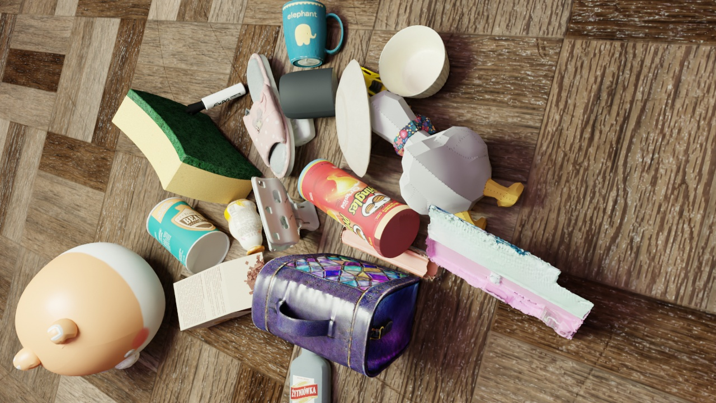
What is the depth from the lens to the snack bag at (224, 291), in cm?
99.1
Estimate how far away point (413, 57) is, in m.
0.807
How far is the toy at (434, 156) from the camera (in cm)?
75.1
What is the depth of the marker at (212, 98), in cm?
104.9
